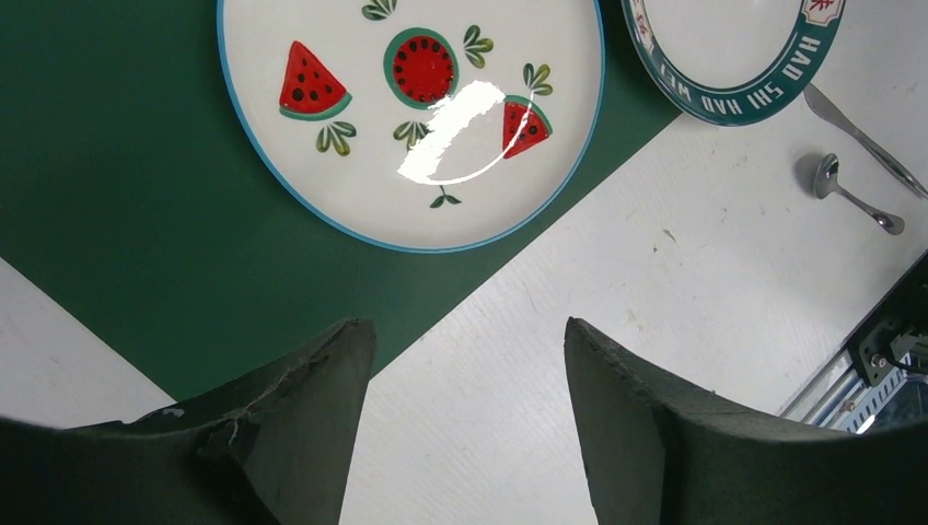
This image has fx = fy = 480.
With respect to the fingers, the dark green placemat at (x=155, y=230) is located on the left.
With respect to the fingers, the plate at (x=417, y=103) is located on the left.
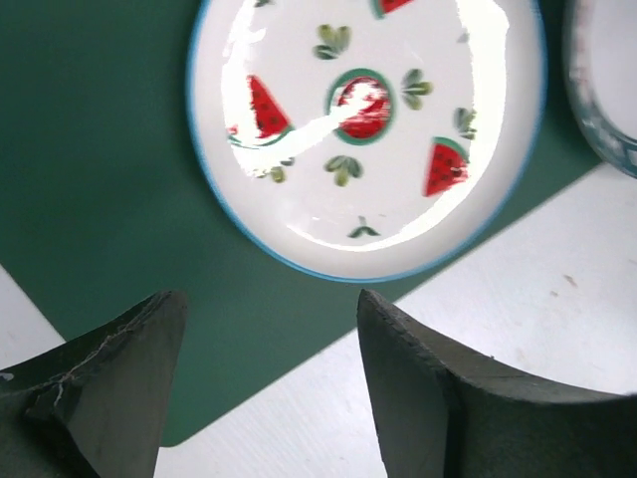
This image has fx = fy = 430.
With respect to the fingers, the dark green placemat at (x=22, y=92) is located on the left.
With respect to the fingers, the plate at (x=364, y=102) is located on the right.
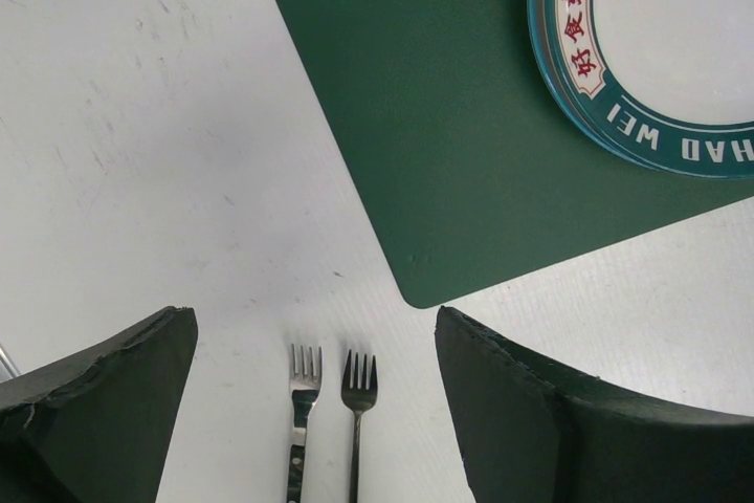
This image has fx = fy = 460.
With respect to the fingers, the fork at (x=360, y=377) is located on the right.
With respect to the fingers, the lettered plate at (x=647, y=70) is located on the right.
